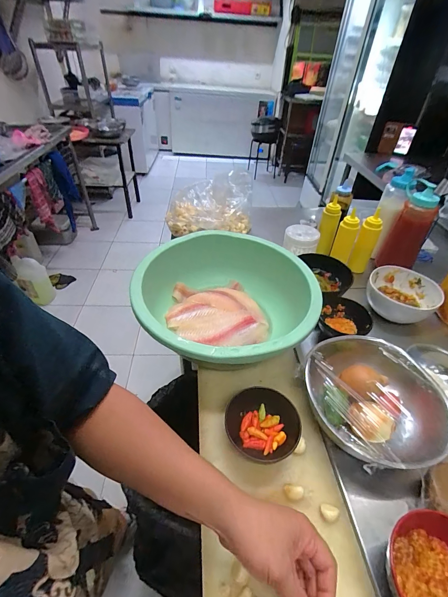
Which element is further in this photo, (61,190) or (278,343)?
(61,190)

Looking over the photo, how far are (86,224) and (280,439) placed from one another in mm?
2529

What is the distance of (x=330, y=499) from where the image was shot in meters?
0.415

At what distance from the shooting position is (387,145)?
1.670m

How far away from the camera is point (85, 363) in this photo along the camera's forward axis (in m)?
0.322

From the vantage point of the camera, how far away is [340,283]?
0.703 metres

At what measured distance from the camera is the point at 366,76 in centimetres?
181.2

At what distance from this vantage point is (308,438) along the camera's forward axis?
47.6 cm

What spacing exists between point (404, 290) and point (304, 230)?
0.284 meters

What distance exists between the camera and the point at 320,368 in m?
0.490

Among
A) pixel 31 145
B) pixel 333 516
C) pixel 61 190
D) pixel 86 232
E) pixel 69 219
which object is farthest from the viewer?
pixel 86 232

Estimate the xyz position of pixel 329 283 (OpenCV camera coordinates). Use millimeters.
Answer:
(258, -38, 714)

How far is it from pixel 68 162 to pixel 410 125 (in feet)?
7.440

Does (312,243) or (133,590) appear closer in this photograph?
(312,243)

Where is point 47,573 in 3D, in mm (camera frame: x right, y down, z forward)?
(-152, 237, 257)

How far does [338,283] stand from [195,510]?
0.559 meters

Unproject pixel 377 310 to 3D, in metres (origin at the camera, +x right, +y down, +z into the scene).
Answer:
(0.355, 0.029, 0.675)

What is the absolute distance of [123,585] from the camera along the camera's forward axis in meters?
0.974

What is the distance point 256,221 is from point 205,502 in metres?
0.951

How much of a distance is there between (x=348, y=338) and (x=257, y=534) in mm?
361

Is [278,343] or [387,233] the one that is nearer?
[278,343]

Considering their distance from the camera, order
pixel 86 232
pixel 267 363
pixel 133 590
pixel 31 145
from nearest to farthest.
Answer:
1. pixel 267 363
2. pixel 133 590
3. pixel 31 145
4. pixel 86 232

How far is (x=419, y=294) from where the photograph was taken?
688mm
